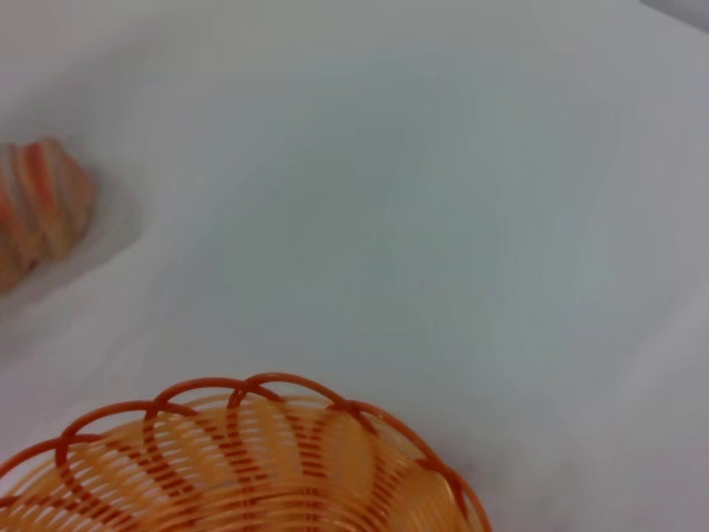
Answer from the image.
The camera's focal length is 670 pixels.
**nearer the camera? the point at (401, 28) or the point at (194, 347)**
Between the point at (401, 28) and the point at (194, 347), the one more in the foreground is the point at (194, 347).

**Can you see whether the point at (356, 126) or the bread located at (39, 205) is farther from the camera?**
Of the point at (356, 126) and the bread located at (39, 205), the camera is farther from the point at (356, 126).

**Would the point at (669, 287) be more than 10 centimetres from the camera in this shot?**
Yes

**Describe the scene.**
A woven basket with a looped rim sits at the bottom of the view on a plain, whitish surface. At the left edge is a blurry, ridged tan object with orange-red streaks, partly out of frame. The rest of the surface is mostly empty.

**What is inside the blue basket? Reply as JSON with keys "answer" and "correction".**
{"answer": "nothing visible in the part that shows", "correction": "the basket is orange and brown, not blue"}

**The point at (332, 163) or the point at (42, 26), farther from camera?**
Of the point at (332, 163) and the point at (42, 26), the more remote from the camera is the point at (42, 26).

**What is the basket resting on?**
The basket is on a plain white surface.

